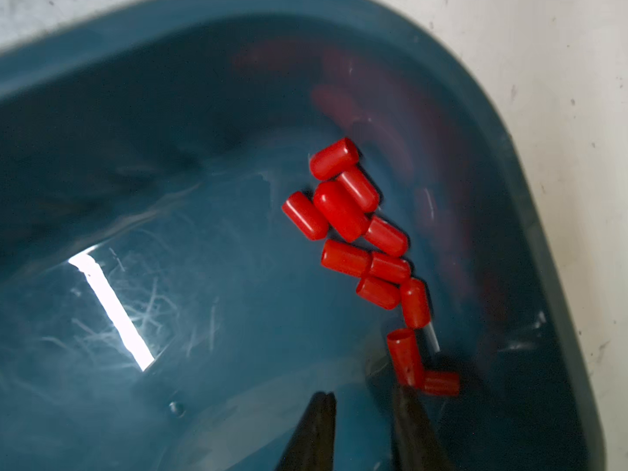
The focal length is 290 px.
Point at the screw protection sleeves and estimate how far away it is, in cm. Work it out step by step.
Position in the image: (349, 213)
Opposite edges: (318, 185), (362, 234)
Size in the image = √((362 − 318)² + (234 − 185)²) = 66 px
Physical size ≈ 2.4 cm
Depth = focal length × physical size / size in the image = 290 × 2.4 / 66 = 10.5 cm
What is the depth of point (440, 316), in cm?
13.1
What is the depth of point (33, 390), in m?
0.103
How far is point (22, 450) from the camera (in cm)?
10.5
